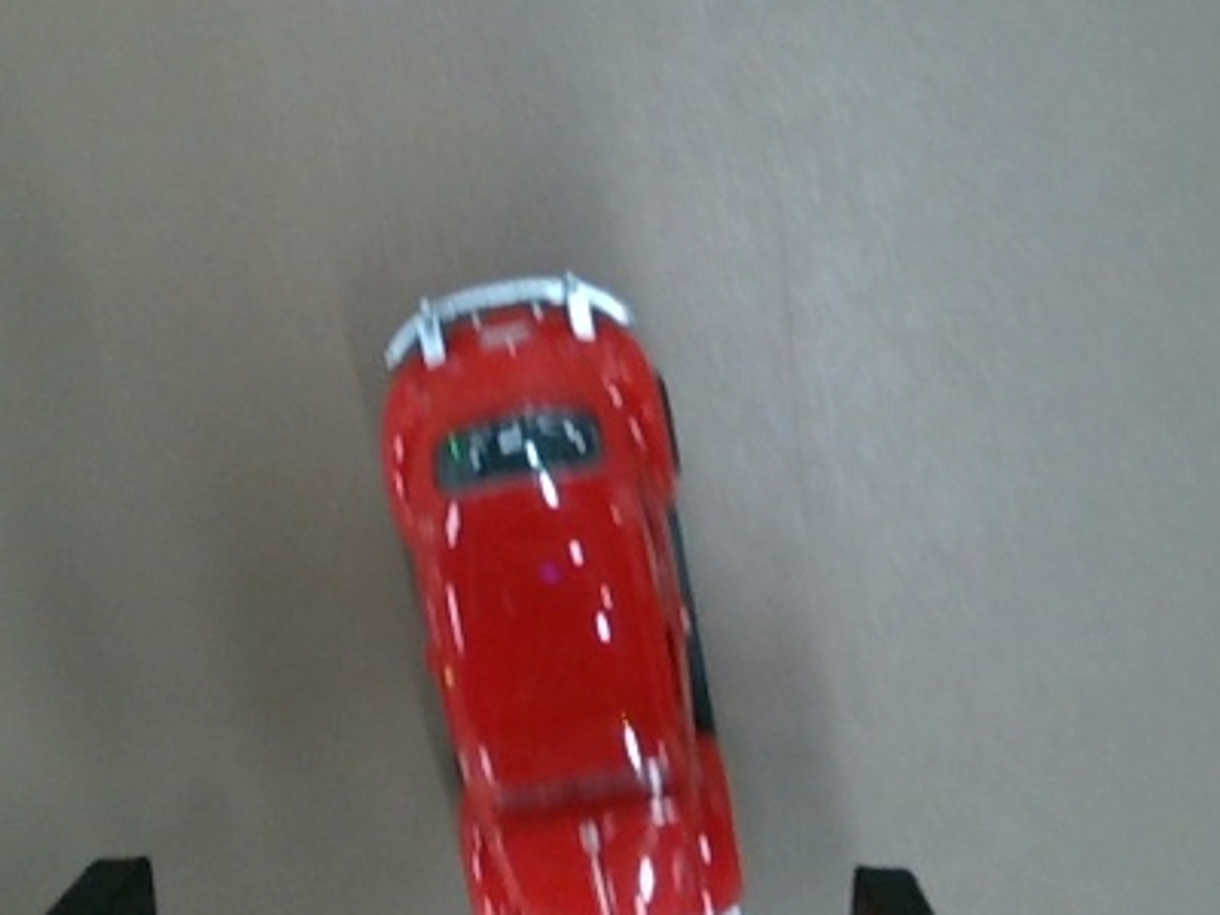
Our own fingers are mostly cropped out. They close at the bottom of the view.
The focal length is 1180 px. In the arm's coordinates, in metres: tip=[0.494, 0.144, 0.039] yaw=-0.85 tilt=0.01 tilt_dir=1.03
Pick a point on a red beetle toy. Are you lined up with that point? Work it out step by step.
Red beetle toy: pixel (556, 681)
Spot straight below the gripper: (521, 853)
Gap right in the image: about 0.006 m
Gap up in the image: about 0.027 m
Image right, in the arm's axes = (cos(yaw), sin(yaw)) = (cos(-0.85), sin(-0.85)) = (0.660, -0.751)
Image up, in the arm's axes = (-sin(yaw), cos(yaw)) = (0.751, 0.660)
Move = gap right * image right + gap up * image up = 0.006 * (0.660, -0.751) + 0.027 * (0.751, 0.660) = (0.024, 0.013) m
Goal = tip + move = (0.494, 0.144) + (0.024, 0.013) = (0.518, 0.157) m
Distance to move = sqrt(0.024^2 + 0.013^2) = 0.027 m
Lined up (within 0.02 m)? 0.027 >= 0.02, so no
